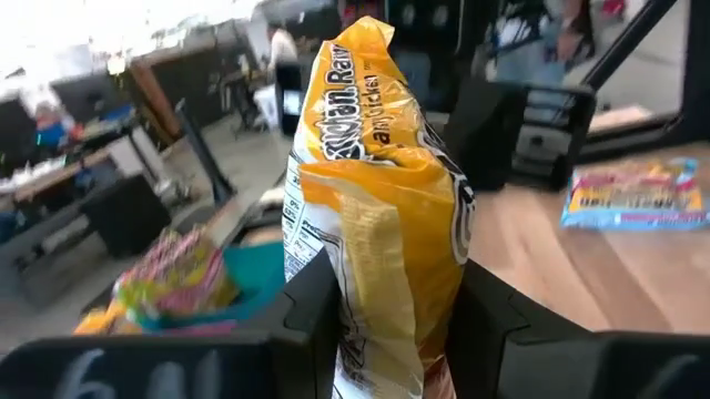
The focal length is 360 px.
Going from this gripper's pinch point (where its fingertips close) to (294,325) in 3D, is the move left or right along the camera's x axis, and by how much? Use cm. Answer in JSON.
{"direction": "left", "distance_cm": 2.1}

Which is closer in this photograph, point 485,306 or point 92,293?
point 485,306

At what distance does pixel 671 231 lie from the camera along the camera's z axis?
362mm

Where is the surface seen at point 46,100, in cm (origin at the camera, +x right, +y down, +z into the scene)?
(-310.4, -102.1, 354.2)

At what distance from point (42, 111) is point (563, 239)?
457.6 centimetres

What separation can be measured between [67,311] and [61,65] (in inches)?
104.91

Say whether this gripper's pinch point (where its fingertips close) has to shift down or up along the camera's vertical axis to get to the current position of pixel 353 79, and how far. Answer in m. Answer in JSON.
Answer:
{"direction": "up", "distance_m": 0.055}

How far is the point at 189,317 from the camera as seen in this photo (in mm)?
380

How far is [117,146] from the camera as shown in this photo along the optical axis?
3.718 meters

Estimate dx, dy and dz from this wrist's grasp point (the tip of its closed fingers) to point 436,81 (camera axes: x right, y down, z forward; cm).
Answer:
(3.5, -8.8, 9.6)

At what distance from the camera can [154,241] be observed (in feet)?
10.434

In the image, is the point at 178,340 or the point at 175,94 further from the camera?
the point at 175,94

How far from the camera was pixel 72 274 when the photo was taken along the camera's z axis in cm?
310.1

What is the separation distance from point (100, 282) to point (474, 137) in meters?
3.397

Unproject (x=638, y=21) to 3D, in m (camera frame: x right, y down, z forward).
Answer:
(0.344, -0.222, 0.435)

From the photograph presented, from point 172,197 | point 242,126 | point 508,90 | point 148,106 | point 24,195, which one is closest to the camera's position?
point 508,90

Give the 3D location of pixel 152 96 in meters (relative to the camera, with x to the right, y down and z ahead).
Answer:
(-2.559, -1.321, 4.453)

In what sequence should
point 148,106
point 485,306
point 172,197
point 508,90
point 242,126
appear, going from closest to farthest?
point 485,306
point 508,90
point 172,197
point 148,106
point 242,126

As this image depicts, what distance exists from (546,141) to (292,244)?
0.462 ft

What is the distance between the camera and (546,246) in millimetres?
401

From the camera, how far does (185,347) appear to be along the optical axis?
0.035 meters

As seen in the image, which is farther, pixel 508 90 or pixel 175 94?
pixel 175 94

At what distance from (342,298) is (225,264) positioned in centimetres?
45.8

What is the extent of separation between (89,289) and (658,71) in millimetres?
4843

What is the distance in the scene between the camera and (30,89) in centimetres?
344.3

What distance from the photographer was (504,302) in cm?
7.1

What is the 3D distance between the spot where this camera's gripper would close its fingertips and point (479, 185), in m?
0.095
